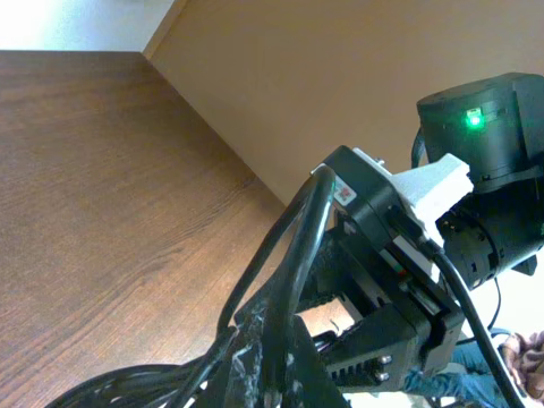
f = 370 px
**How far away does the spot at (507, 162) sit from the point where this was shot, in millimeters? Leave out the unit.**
211

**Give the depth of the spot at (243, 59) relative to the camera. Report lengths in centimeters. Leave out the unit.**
83.1

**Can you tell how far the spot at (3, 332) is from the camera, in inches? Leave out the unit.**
14.0

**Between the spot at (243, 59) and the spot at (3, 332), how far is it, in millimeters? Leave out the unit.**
683

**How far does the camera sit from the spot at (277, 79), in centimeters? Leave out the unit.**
82.1

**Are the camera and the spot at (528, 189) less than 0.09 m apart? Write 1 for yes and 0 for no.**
0

